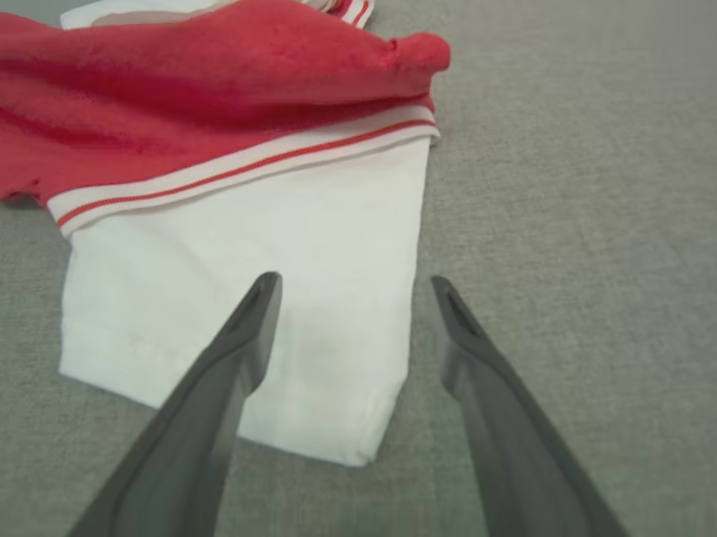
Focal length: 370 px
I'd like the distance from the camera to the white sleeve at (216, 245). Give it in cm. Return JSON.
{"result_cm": 13.4}
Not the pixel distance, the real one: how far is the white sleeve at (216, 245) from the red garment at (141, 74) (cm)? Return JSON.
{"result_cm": 7.6}
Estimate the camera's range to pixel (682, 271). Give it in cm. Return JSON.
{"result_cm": 12.0}
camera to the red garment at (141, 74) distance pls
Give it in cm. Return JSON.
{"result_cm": 14.1}
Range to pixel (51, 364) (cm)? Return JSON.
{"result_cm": 12.2}
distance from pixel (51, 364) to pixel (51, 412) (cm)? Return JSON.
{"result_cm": 1.7}
